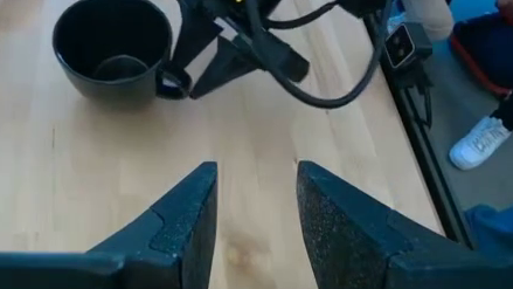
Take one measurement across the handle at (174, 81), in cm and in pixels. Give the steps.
Actual size ~ 3.5 cm
Edges: (174, 64), (174, 98)
Apparent size = 98 - 64 = 34 px
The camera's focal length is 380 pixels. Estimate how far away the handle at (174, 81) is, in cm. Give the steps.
Depth = focal length * actual size / apparent size = 380 * 3.5 / 34 = 39.1 cm
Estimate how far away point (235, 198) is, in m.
0.382
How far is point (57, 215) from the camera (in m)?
0.353
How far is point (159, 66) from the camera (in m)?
0.363
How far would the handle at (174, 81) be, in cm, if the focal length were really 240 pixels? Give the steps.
Depth = focal length * actual size / apparent size = 240 * 3.5 / 34 = 24.7 cm
